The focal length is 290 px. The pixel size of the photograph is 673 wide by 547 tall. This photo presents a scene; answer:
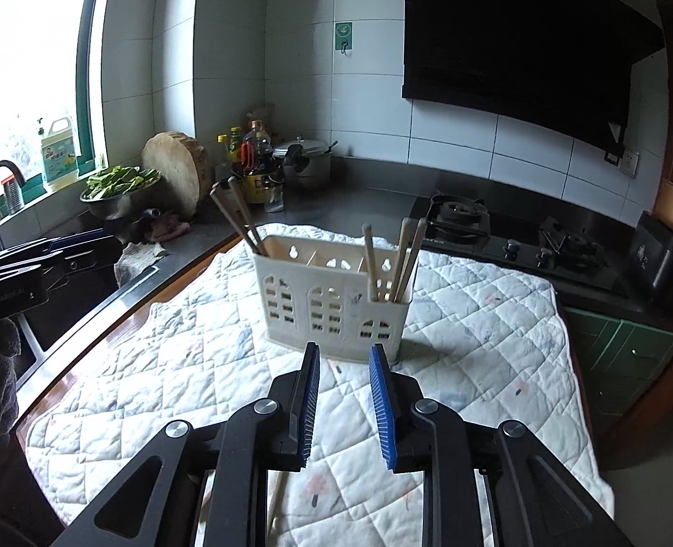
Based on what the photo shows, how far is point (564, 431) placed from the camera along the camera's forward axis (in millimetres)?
251

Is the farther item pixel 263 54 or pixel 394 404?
pixel 263 54

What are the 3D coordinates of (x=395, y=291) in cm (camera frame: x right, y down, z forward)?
(6.1, 1.9, 30.0)

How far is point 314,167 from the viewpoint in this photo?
39.89 inches

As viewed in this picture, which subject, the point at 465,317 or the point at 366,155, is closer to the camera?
the point at 465,317

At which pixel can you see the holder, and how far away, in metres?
[332,298], 0.330 metres

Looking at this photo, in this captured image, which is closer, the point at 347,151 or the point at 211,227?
the point at 211,227

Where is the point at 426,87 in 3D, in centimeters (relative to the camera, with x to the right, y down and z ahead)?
(31.3, -65.3, 83.5)

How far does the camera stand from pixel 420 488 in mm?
229

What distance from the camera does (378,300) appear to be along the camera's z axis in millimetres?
321

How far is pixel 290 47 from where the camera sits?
95.8 centimetres

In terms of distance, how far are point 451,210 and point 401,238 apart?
27.66 inches

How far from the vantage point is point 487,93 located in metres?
0.76

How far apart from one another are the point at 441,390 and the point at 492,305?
0.753ft

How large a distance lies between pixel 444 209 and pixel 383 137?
432 millimetres

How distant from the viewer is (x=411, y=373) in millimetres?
365

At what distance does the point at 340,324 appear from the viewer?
35.0cm

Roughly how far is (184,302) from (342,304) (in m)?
0.32
